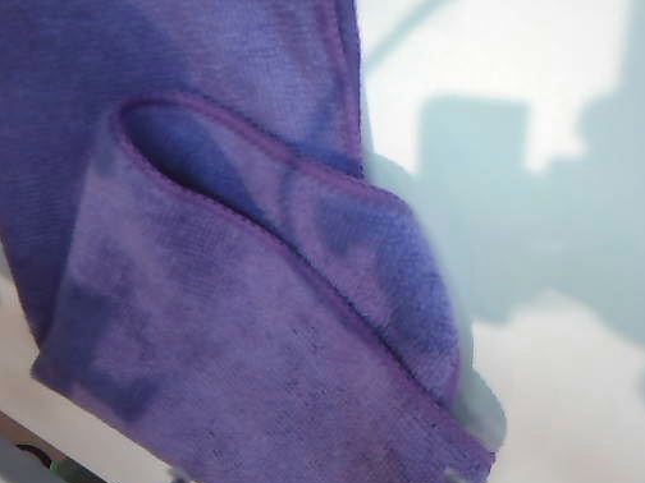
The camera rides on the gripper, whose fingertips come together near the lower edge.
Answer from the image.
L/R offset to the cloth at <215, 307> from the tips?
(A) left by 1.8 inches (B) right by 1.8 inches
-> A
Say the depth of the cloth at <215, 307>.
(A) 7.6 inches (B) 4.2 inches
-> A
